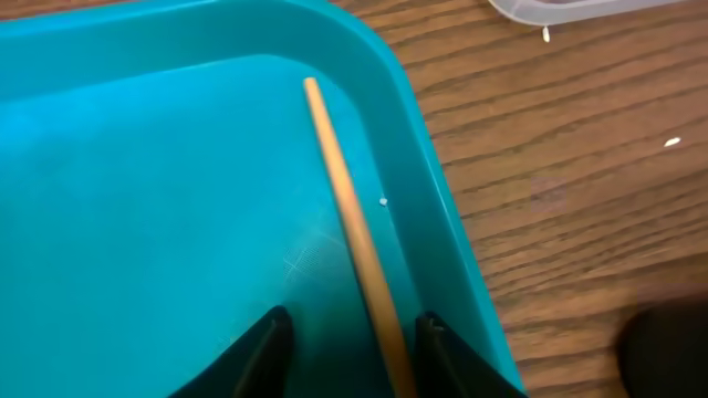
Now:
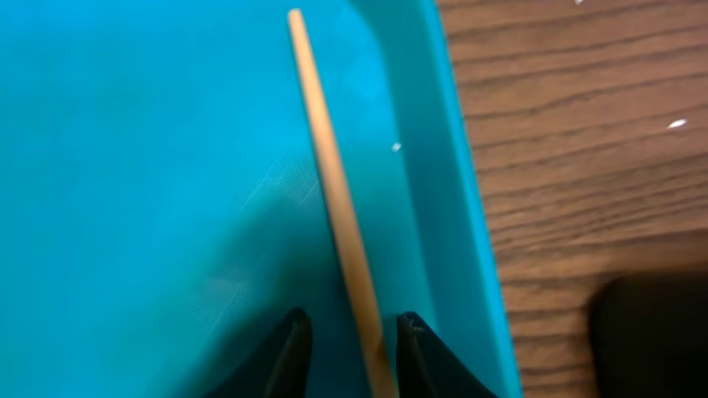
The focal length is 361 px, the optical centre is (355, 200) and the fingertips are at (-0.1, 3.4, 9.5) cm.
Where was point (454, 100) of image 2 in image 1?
[430, 150]
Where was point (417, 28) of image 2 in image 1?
[387, 89]
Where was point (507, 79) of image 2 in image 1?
[486, 121]
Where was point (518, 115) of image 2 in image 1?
[504, 154]
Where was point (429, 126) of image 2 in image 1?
[411, 178]
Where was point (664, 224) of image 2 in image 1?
[683, 247]
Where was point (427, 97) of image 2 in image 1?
[405, 151]
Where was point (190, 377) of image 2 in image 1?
out of view
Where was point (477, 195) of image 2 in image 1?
[466, 241]
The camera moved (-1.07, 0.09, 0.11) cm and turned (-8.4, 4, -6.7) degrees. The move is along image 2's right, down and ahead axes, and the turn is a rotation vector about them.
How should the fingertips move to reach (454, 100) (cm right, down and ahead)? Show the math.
Match in image 1: (430, 150)
Lens distortion: small
Without the rotation = (430, 150) rotated by (8.4, -4, 6.7) degrees = (414, 104)
Shift in x = 414 - 454 = -40 px
Pixels from centre = 414 - 355 = 59 px
Depth = (focal length * move right - pixels from centre * move ahead) / shift = (361 * (-1.07) - 59 * 0.11) / (-40) = (-386.27 - 6.49) / (-40) = -392.76 / (-40) = 9.8 cm
Right of the camera = (x - centre x) * depth / focal length = (454 - 355) * 9.8 / 361 = 2.7 cm
Down from the camera = (y - centre y) * depth / focal length = (100 - 200) * 9.8 / 361 = -2.7 cm
From the fingertips = (right, down, depth) - fingertips = (2.7, -2.7, 9.8) - (-0.1, 3.4, 9.5) = (2.8, -6.1, 0.3) cm
Is that point where the fingertips would close? no
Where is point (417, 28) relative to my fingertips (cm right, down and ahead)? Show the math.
Match in image 1: (387, 89)
Lens distortion: small
Without the rotation = (387, 89) rotated by (8.4, -4, 6.7) degrees = (379, 32)
Shift in x = 379 - 417 = -38 px
Pixels from centre = 379 - 355 = 24 px
Depth = (focal length * move right - pixels from centre * move ahead) / shift = (361 * (-1.07) - 24 * 0.11) / (-38) = (-386.27 - 2.64) / (-38) = -388.91 / (-38) = 10.2 cm
Right of the camera = (x - centre x) * depth / focal length = (417 - 355) * 10.2 / 361 = 1.8 cm
Down from the camera = (y - centre y) * depth / focal length = (28 - 200) * 10.2 / 361 = -4.9 cm
From the fingertips = (right, down, depth) - fingertips = (1.8, -4.9, 10.2) - (-0.1, 3.4, 9.5) = (1.9, -8.3, 0.7) cm
Is that point where the fingertips would close? no
